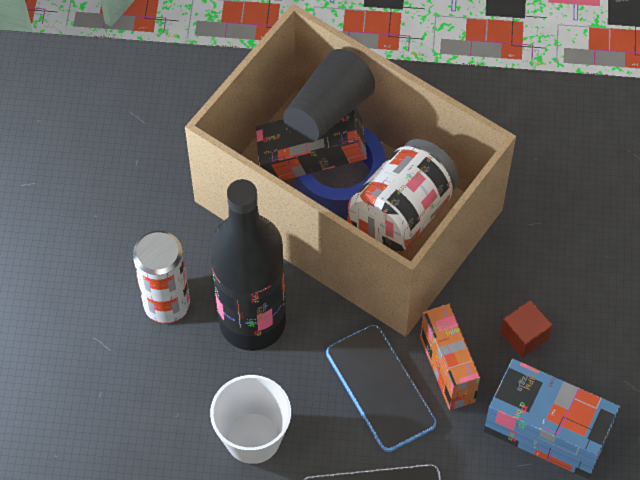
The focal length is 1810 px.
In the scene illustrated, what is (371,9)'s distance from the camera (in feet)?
10.50

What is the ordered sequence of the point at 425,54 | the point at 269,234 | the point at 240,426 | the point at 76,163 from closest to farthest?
1. the point at 269,234
2. the point at 240,426
3. the point at 76,163
4. the point at 425,54

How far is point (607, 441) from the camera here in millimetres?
1981

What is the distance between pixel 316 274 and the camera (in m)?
2.06

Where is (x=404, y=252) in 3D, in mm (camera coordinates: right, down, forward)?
(98, 14, 2084)

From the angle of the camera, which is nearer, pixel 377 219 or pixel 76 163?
pixel 377 219

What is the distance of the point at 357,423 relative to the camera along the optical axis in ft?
6.53

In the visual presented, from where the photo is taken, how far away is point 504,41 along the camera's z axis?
124.76 inches

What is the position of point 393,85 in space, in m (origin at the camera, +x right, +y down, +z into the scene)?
(0.083, -0.174, 2.029)

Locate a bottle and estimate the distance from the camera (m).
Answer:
(248, 272), 1.861 m

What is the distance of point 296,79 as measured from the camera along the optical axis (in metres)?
2.17

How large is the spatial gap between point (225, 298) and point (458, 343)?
257mm

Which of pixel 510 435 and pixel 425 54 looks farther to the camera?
pixel 425 54

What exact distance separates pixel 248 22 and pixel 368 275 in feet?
4.27

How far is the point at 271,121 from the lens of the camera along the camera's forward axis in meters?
2.17

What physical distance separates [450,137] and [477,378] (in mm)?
284

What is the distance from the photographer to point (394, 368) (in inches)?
79.21

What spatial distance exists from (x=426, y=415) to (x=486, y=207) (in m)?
0.24

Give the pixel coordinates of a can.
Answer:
(162, 276)
